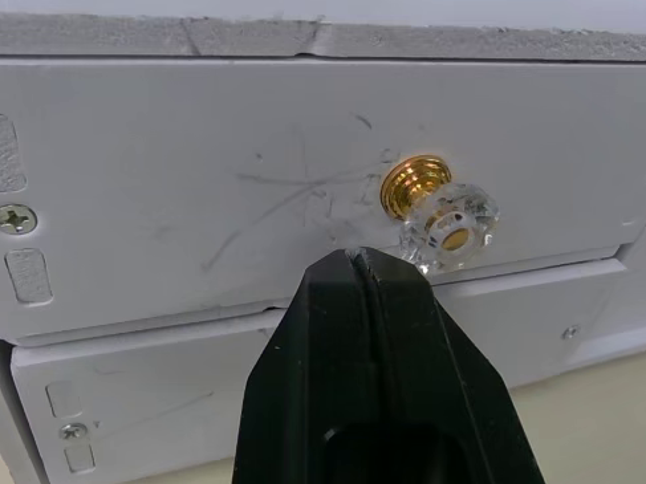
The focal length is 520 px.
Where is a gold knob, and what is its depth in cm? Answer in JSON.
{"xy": [418, 174], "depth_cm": 9.6}
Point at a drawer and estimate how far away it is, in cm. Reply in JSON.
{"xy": [186, 186], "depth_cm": 8.6}
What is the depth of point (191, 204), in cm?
8.9
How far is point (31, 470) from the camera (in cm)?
11.8
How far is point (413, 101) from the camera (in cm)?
8.9
